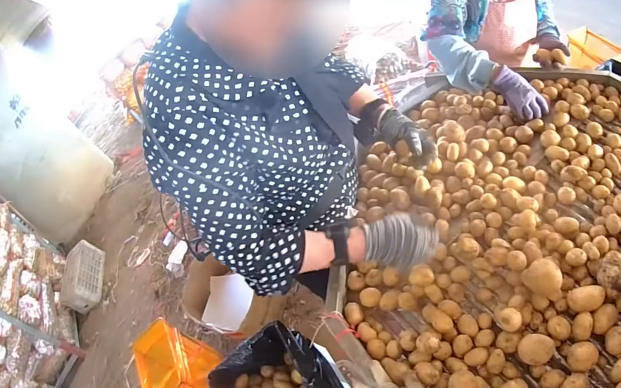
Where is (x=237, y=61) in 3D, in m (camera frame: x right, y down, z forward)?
(-0.105, -0.179, 0.434)

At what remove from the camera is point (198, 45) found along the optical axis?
42.9cm

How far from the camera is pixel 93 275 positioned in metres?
2.546

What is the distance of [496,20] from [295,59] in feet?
2.001

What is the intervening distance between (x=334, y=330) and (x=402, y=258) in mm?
196

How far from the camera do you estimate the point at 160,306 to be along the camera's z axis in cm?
202.5

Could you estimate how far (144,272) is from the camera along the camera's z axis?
93.17 inches

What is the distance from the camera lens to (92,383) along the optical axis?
2082 millimetres

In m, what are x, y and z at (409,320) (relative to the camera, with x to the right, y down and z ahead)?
(0.185, 0.242, 0.606)

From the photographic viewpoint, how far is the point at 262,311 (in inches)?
56.83

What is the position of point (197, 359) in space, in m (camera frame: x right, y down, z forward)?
(-0.504, 0.649, 1.260)

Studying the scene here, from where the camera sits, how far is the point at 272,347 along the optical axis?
2.625 feet

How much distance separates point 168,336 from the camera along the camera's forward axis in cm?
104.4

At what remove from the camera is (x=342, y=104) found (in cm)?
54.3
